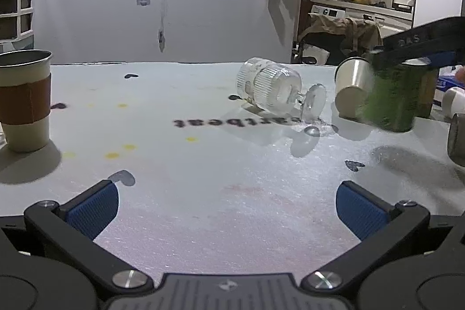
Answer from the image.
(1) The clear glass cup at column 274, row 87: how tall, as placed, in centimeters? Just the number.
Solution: 7
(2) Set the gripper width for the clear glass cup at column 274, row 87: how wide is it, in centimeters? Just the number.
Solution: 7
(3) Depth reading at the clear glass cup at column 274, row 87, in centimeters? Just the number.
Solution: 46
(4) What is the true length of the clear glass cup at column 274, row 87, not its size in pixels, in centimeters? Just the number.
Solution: 13
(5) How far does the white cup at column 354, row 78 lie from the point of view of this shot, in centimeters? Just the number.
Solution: 49
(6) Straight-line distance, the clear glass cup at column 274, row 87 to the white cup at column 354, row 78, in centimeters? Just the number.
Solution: 14
